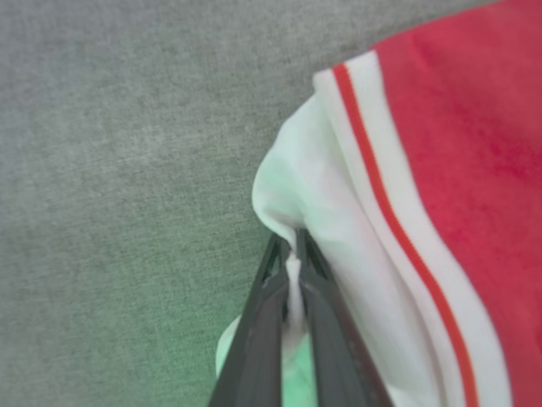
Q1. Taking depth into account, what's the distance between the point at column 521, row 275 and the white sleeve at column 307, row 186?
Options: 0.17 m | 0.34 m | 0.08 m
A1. 0.08 m

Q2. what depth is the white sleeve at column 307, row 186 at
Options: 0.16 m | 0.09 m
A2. 0.09 m

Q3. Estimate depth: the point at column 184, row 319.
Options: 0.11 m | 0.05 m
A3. 0.11 m

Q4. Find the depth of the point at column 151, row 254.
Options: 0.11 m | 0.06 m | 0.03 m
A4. 0.11 m

